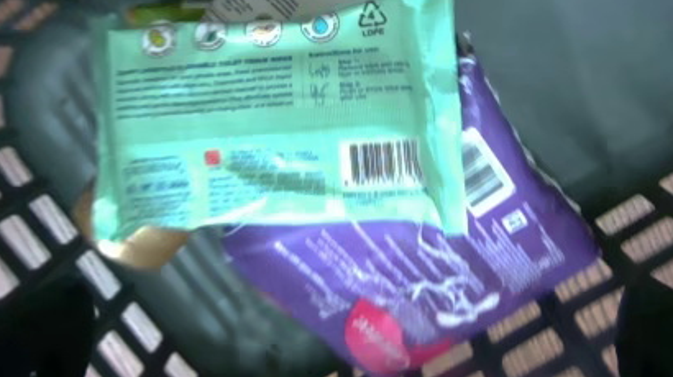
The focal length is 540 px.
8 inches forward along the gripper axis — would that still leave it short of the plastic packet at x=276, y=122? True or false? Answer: False.
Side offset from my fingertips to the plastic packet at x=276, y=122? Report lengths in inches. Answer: left: 0.9
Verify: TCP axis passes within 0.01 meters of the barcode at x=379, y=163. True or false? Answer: False.
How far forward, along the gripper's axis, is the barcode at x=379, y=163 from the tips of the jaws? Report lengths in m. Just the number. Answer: 0.081
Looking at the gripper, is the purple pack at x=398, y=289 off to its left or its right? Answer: right
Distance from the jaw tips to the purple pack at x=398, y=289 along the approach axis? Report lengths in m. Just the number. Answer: 0.096
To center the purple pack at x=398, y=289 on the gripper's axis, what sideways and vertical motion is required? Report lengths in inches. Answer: right: 0.9 / down: 3.5
